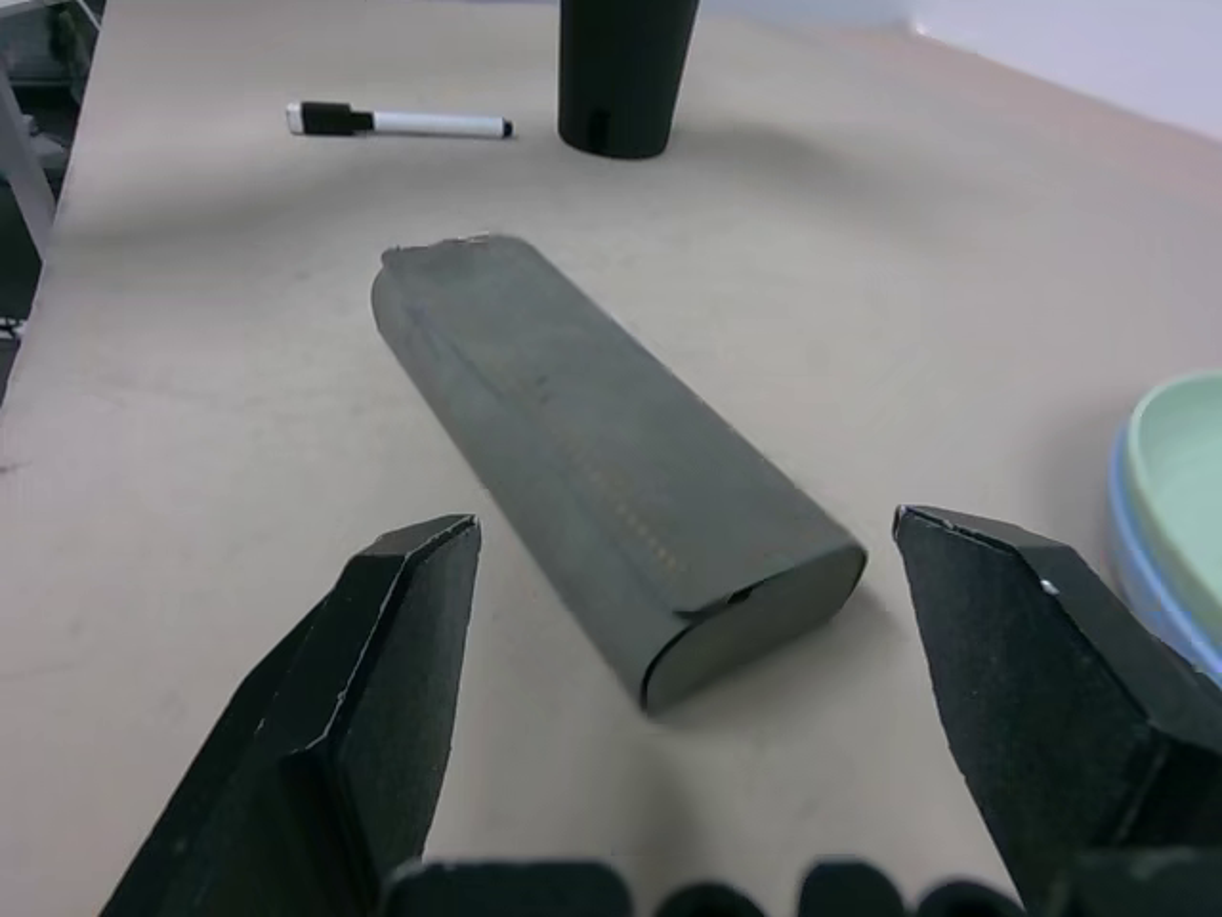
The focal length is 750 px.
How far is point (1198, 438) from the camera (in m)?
0.205
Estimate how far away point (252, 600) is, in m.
0.153
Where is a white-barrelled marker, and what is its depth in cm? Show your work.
Position in the image: (312, 119)
Edges: (287, 117), (510, 122)
Apparent span = sqrt((510 - 287)**2 + (122 - 117)**2) = 223 px
Physical span ~ 10.3 cm
Distance = focal length * physical span / apparent span = 750 * 10.3 / 223 = 34.6 cm
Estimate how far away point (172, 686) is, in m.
0.138
